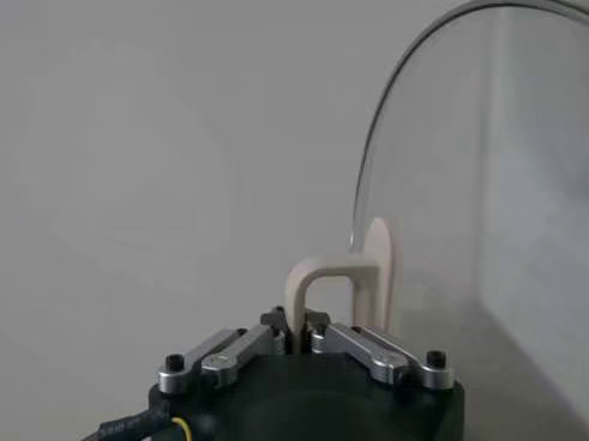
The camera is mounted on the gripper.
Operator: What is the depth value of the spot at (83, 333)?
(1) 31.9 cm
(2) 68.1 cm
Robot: 2
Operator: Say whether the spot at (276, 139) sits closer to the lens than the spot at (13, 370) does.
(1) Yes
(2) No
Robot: 1
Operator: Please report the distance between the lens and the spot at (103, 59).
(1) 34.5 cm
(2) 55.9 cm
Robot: 2
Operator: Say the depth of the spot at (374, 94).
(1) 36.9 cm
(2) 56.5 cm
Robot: 2
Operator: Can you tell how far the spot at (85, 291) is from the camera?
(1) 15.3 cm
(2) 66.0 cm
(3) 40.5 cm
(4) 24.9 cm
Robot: 2
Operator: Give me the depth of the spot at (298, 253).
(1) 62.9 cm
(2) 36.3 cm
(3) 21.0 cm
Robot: 1
